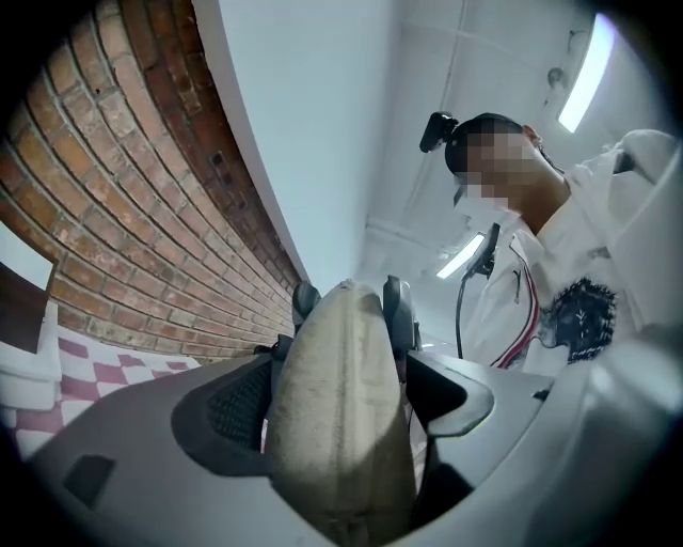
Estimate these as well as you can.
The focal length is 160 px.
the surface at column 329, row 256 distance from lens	129 centimetres
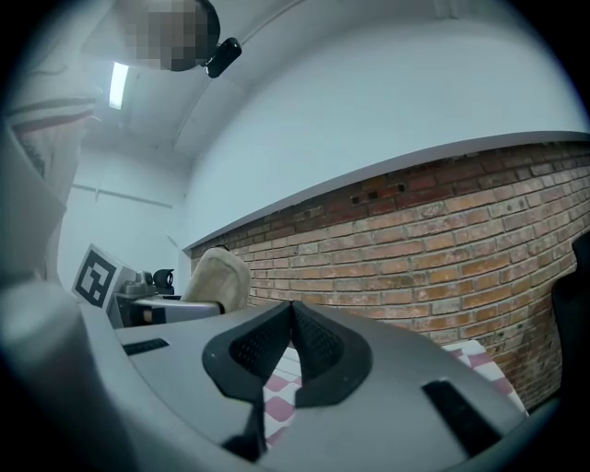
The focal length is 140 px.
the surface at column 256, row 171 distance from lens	78 centimetres
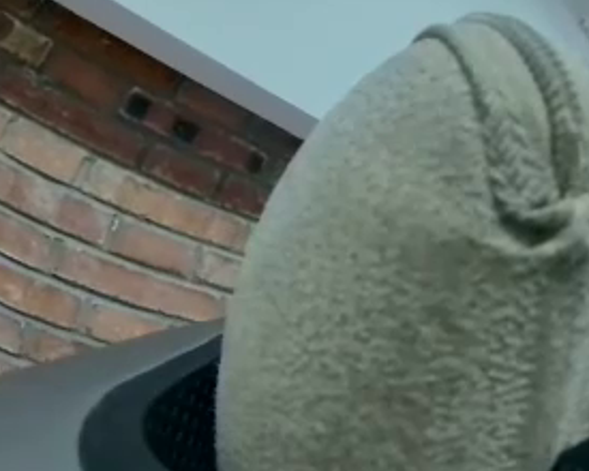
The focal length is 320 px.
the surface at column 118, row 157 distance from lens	45 centimetres
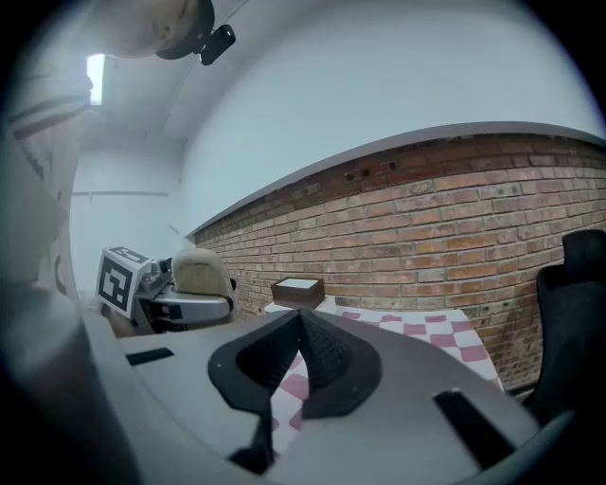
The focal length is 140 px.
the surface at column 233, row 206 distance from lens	97 centimetres
